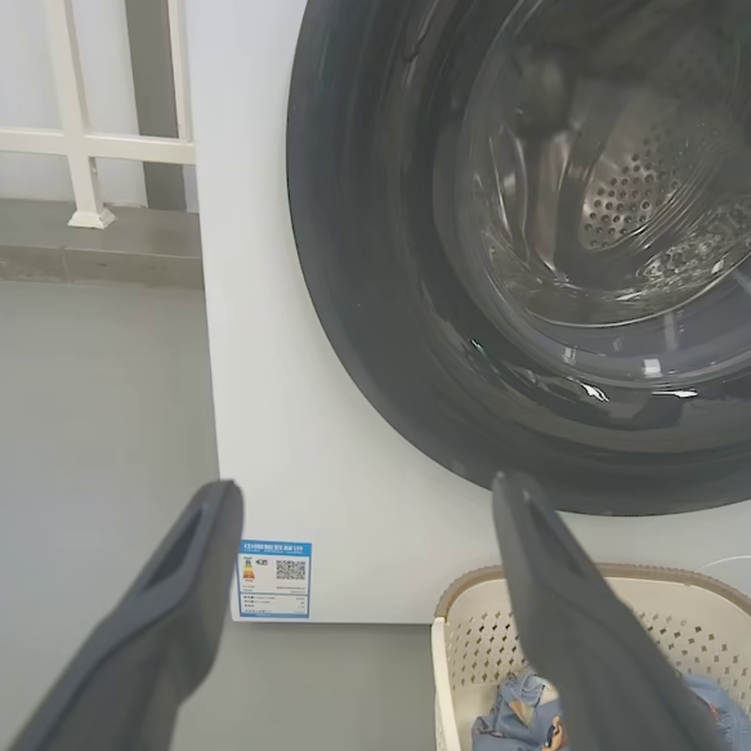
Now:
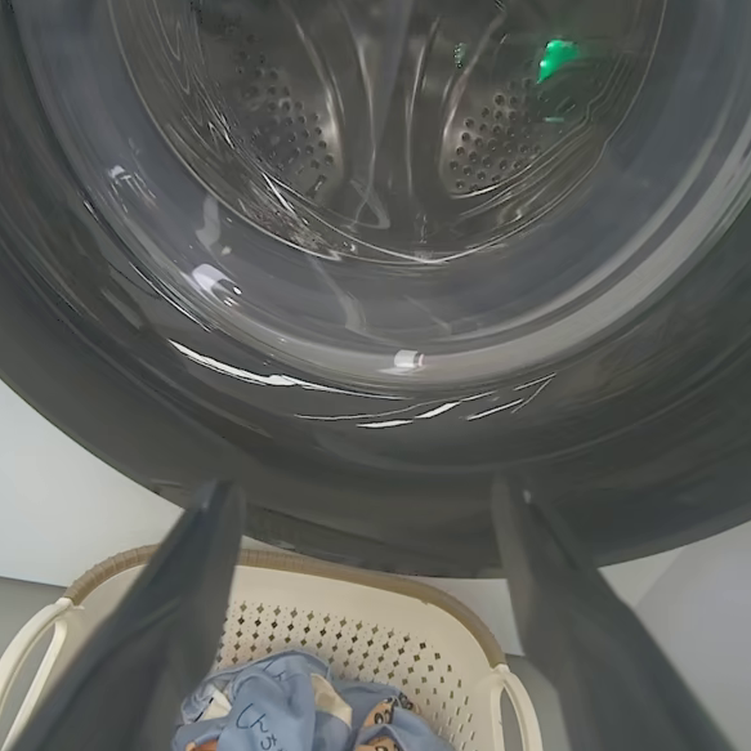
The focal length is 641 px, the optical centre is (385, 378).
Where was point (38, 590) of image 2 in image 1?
[348, 629]
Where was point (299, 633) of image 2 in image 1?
hidden
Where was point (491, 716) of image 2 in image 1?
out of view
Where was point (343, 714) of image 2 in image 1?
hidden
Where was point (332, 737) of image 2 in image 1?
hidden
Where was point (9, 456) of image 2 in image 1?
[357, 515]
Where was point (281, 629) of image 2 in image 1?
hidden
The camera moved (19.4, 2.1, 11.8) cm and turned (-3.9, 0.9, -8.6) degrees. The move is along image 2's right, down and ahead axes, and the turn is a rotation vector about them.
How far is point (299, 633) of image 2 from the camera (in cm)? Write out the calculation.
Same point in image 1: hidden, so can't triangulate
Depth by eye ≈ 46.6 cm
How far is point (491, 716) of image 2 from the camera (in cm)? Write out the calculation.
Same point in image 1: out of view, so can't triangulate
Depth by eye ≈ 39.9 cm
